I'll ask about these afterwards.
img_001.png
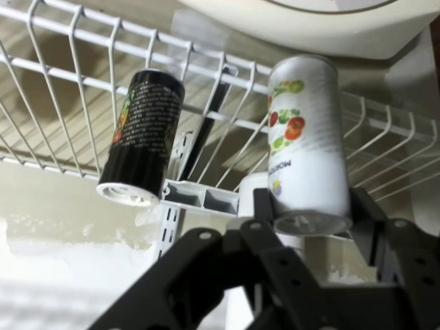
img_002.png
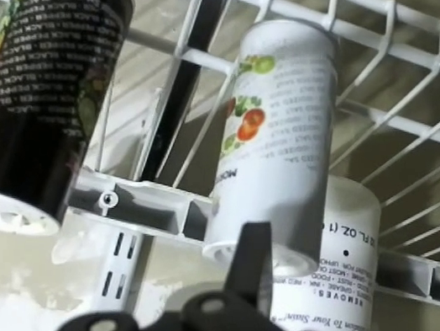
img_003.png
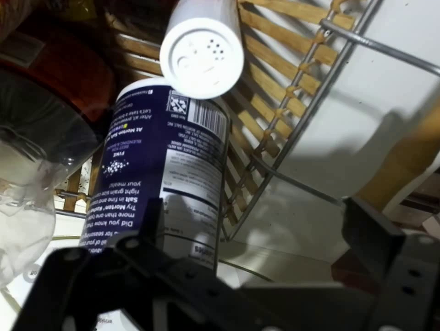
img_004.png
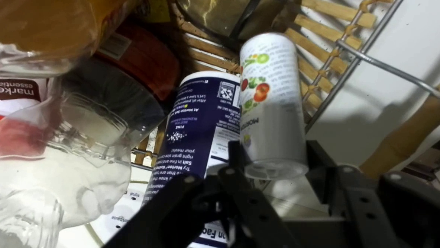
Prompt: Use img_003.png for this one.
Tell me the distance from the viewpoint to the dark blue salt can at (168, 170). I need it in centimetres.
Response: About 18.5 cm.

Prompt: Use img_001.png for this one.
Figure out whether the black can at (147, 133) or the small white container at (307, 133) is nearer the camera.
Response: The small white container.

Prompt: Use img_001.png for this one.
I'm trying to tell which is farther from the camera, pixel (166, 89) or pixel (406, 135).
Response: Pixel (406, 135).

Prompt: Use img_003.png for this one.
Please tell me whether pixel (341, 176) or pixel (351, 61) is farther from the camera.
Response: Pixel (341, 176).

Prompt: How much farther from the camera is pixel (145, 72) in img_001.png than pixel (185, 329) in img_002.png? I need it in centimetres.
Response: 13.4 cm.

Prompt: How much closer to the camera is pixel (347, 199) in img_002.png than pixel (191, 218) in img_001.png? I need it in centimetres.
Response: 18.6 cm.

